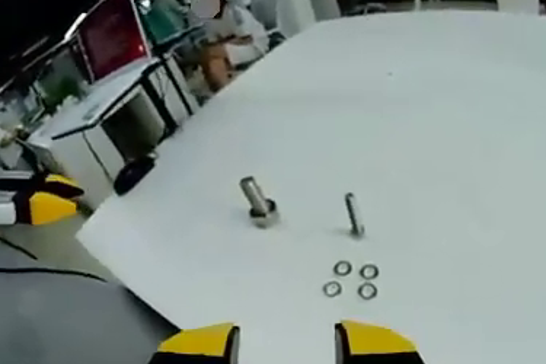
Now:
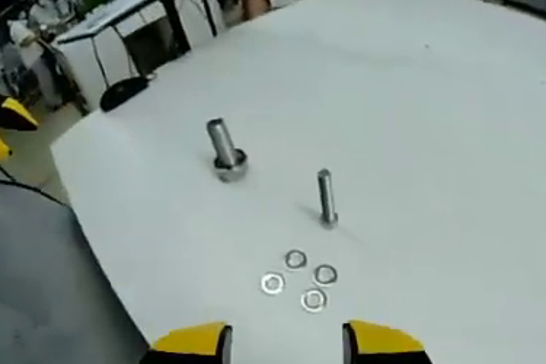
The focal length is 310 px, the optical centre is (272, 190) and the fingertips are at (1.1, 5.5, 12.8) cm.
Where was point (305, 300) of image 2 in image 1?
[361, 295]
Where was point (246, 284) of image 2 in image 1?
[310, 295]
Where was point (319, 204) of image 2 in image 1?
[349, 222]
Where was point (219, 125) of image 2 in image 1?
[250, 182]
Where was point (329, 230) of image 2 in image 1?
[360, 241]
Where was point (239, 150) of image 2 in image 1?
[268, 200]
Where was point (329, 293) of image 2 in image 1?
[377, 285]
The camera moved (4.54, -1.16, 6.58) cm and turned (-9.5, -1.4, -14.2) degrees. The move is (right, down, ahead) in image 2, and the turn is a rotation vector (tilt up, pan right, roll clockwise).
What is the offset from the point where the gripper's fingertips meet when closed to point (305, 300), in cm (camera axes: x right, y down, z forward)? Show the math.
Match in image 1: (361, 295)
Lens distortion: too large to triangulate
Depth ≈ 22.1 cm
Right of the camera ≈ 2.5 cm
Down from the camera ≈ 8.3 cm
Offset = (right, down, depth) - fingertips = (2.5, 8.3, 22.1) - (1.1, 5.5, 12.8) = (1.4, 2.8, 9.3) cm
Between the fingers? no
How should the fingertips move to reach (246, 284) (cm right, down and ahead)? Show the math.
Match in image 1: (310, 295)
Lens distortion: small
Corrected for the turn = (310, 295) rotated by (9.5, 1.4, 14.2) degrees = (296, 248)
Disparity in x = 296 - 246 = 50 px
Pixels from centre = 296 - 272 = 24 px
Depth = (focal length · move right - pixels from centre · move ahead) / disparity = (310 · 4.54 - 24 · 6.58) / 50 = (1407.4 - 157.92) / 50 = 1249.48 / 50 = 25.0 cm
Right of the camera ≈ -2.2 cm
Down from the camera ≈ 7.9 cm
Offset = (right, down, depth) - fingertips = (-2.2, 7.9, 25.0) - (1.1, 5.5, 12.8) = (-3.3, 2.4, 12.2) cm
Between the fingers? no
